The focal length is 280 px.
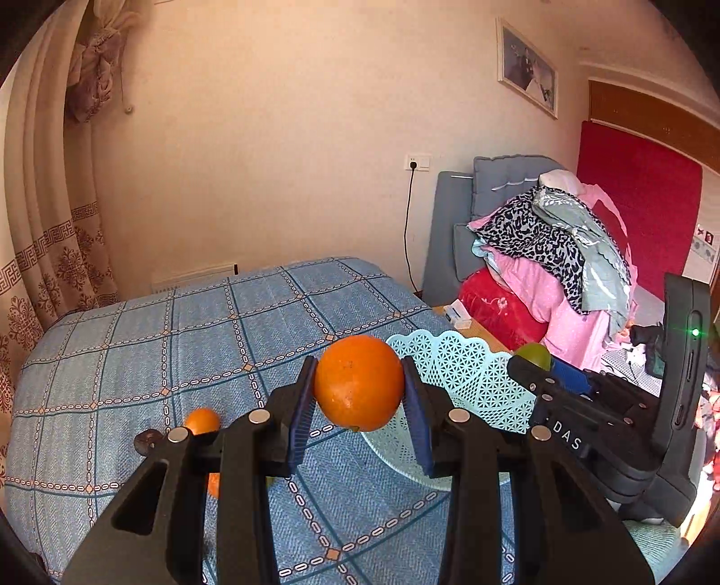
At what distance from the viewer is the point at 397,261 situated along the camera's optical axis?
1599mm

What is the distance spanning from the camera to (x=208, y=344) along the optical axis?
1.208 feet

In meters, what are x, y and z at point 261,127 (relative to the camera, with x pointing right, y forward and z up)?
(-0.385, 0.916, 0.674)

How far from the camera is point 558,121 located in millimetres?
1797

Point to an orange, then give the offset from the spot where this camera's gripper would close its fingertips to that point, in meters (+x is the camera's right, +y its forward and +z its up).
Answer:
(358,383), offset (0.001, -0.035, 0.003)

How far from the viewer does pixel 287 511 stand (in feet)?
0.633

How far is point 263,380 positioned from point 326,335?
116mm

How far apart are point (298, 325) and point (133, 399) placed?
0.279 m

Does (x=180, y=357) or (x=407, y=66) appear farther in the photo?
(x=407, y=66)

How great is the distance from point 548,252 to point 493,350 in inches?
20.48

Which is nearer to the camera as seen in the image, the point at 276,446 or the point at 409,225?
the point at 276,446

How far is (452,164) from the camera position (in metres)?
1.452

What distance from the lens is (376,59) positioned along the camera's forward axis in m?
0.957

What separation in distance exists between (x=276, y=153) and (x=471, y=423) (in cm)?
117.9

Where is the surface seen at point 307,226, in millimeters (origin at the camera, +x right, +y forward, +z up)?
(-229, 1231, 315)

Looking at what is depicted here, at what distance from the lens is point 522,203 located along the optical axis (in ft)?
4.316

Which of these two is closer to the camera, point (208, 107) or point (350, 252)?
point (208, 107)

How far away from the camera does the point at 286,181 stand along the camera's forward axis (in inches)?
42.75
